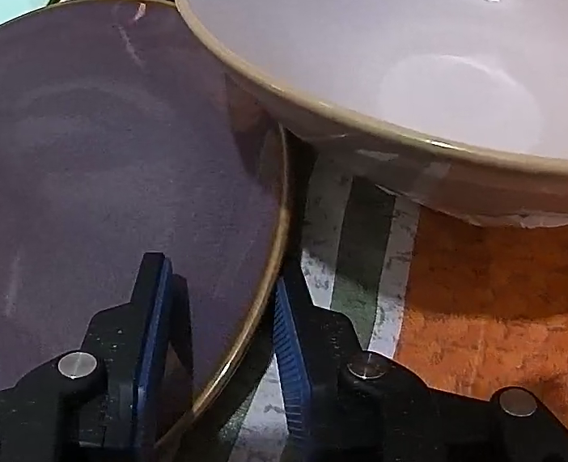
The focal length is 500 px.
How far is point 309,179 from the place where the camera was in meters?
0.136

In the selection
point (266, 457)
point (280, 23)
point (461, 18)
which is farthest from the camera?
point (461, 18)

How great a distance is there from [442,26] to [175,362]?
13.1 cm

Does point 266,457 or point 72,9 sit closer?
point 266,457

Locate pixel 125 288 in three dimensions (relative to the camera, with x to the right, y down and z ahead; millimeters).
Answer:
(-41, 16, 127)

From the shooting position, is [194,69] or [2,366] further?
[194,69]

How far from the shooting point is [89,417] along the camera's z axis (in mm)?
71

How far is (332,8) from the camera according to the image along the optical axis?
0.471ft

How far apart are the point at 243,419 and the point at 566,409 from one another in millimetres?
76

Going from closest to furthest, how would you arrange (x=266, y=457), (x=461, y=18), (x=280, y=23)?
(x=266, y=457), (x=280, y=23), (x=461, y=18)

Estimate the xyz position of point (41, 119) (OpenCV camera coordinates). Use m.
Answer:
(-0.086, -0.038, 0.161)

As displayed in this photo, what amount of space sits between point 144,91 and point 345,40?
67 mm

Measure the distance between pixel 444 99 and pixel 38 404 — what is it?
13.2cm

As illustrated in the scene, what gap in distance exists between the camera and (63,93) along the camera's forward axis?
0.531ft

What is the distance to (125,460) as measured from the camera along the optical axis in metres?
0.068

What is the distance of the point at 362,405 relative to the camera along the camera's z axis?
78 mm

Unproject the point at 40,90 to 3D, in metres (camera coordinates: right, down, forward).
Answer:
(-0.090, -0.051, 0.165)

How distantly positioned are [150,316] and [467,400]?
0.198 feet

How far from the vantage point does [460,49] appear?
149mm

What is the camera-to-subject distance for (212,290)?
4.61 inches

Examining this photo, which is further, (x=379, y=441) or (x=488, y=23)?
(x=488, y=23)

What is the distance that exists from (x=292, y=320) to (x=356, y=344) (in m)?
0.013

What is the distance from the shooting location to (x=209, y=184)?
133 millimetres
